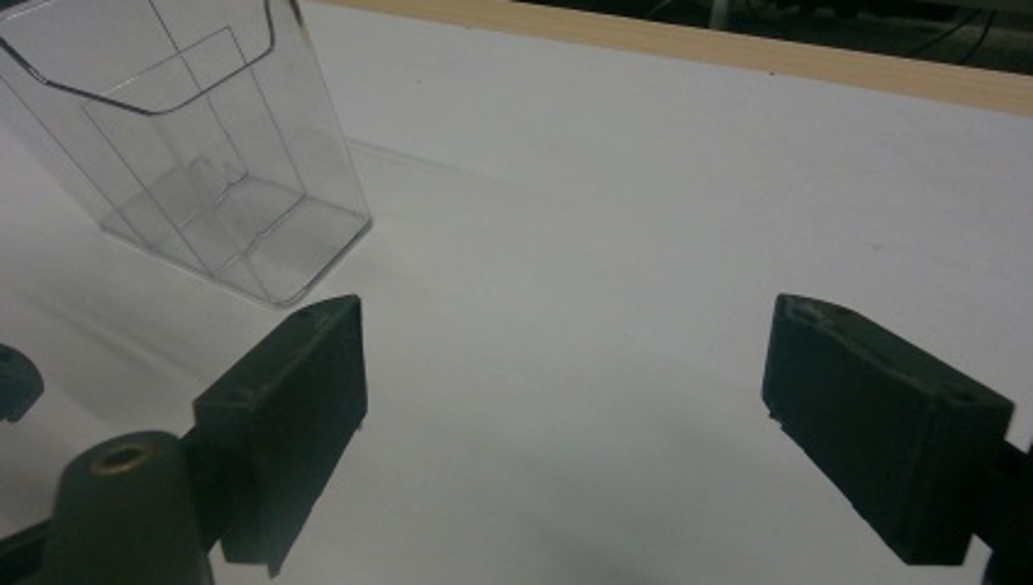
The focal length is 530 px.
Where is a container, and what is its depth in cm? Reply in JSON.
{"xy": [227, 152], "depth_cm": 16.2}
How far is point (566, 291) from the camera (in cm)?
20.5
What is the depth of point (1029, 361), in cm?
17.1
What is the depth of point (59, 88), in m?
0.158
